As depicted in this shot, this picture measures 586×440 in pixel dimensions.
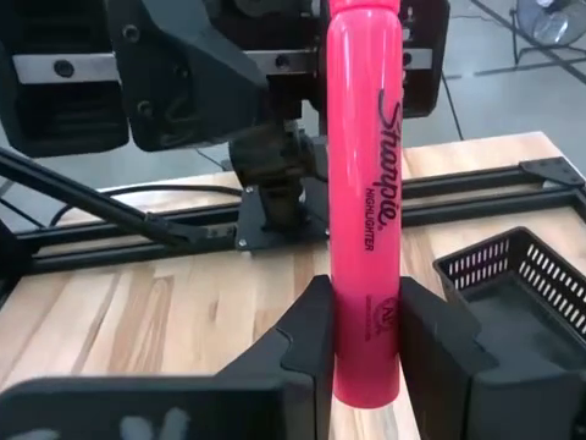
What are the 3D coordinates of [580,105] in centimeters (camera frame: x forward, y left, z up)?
(220.3, -170.4, 67.8)

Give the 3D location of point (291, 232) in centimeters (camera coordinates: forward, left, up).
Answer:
(49.1, 0.1, -1.6)

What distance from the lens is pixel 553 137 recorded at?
2010mm

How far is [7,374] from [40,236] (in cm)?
19.7

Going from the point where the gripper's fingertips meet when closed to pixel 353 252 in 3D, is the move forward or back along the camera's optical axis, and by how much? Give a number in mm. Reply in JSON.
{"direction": "back", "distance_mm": 17}

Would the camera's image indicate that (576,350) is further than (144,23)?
Yes

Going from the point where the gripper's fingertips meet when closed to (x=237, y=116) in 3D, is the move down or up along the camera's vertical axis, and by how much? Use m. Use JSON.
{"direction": "up", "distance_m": 0.047}

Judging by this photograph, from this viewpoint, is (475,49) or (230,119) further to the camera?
(475,49)

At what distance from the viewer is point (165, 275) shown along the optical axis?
0.504m

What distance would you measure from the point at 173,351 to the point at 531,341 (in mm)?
354

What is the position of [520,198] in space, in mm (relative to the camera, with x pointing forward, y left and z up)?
(475, -286, 27)

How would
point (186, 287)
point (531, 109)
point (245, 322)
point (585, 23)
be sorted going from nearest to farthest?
1. point (245, 322)
2. point (186, 287)
3. point (531, 109)
4. point (585, 23)

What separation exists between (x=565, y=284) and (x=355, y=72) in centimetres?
37.2

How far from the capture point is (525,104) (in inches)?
90.98

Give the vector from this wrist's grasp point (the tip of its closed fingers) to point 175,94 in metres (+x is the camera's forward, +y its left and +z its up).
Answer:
(0.037, 0.061, 0.064)

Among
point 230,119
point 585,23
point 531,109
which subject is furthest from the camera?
point 585,23

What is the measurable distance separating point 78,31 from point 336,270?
5.15 inches

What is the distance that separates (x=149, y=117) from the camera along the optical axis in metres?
0.147

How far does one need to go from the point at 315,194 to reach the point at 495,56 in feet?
9.849

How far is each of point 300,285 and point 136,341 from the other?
7.32 inches

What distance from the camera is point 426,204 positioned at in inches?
19.58

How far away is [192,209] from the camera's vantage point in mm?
560

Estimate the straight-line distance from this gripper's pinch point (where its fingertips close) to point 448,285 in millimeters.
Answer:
294

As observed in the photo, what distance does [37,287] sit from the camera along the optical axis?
526mm

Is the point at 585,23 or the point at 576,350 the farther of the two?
the point at 585,23

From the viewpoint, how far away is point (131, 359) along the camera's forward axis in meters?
0.421

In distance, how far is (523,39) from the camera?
2.932m
